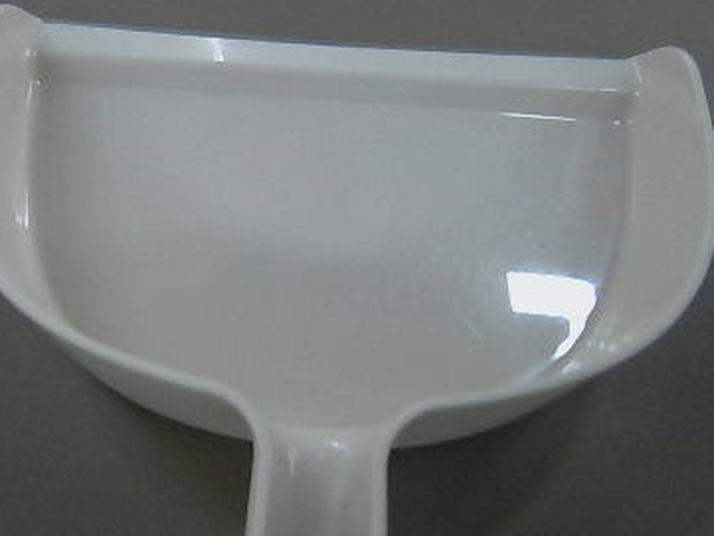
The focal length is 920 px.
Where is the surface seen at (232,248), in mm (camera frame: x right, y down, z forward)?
(-40, -6, 296)

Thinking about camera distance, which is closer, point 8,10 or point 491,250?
point 491,250

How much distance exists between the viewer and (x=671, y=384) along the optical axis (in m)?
0.293

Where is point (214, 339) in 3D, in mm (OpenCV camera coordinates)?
(-44, 22, 283)

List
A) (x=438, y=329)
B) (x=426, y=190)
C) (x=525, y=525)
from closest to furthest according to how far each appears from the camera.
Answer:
1. (x=525, y=525)
2. (x=438, y=329)
3. (x=426, y=190)

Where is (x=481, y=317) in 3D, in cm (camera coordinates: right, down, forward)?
(3.9, 1.6, 29.3)

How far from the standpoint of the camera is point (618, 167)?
1.059 ft

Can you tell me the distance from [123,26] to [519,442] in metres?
0.202

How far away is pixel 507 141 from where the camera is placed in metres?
0.323

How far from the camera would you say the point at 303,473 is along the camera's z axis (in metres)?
0.219

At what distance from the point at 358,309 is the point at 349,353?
15 mm

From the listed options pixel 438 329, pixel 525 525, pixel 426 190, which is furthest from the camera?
pixel 426 190

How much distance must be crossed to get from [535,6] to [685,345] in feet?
0.461

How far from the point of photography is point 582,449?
11.02 inches

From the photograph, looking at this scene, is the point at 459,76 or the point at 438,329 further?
the point at 459,76

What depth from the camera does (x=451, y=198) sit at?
311 millimetres

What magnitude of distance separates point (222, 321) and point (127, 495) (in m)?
0.061

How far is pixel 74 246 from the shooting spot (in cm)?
29.0

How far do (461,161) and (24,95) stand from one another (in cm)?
15.0

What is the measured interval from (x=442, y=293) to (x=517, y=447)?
53 mm

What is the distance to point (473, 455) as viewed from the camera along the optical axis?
275 mm

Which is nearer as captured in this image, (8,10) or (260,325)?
(260,325)

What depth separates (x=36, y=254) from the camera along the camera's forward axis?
0.285 meters
